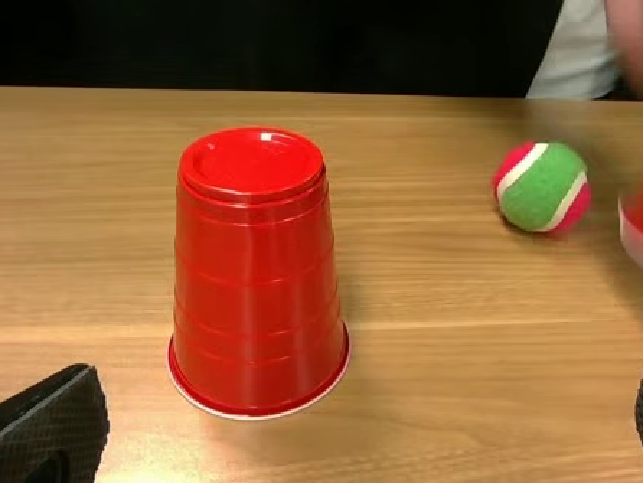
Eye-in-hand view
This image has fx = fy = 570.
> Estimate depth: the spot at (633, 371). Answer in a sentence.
From the viewpoint of this photo, the spot at (633, 371) is 29.8 cm away.
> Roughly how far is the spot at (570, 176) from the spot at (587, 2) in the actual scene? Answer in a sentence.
As the crow flies, the spot at (570, 176) to the spot at (587, 2) is 33.5 cm.
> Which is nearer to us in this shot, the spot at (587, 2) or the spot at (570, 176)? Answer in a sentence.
Comparing how far the spot at (587, 2) and the spot at (570, 176) are from the camera, the nearer is the spot at (570, 176).
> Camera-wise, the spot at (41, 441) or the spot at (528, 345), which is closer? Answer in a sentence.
Between the spot at (41, 441) and the spot at (528, 345), the one more in the foreground is the spot at (41, 441).
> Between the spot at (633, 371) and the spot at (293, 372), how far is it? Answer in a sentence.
The Euclidean distance from the spot at (293, 372) to the spot at (633, 371) measures 18.5 cm.
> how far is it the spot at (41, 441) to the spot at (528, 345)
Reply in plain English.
Straight-line distance, the spot at (41, 441) to the spot at (528, 345): 28.5 cm.
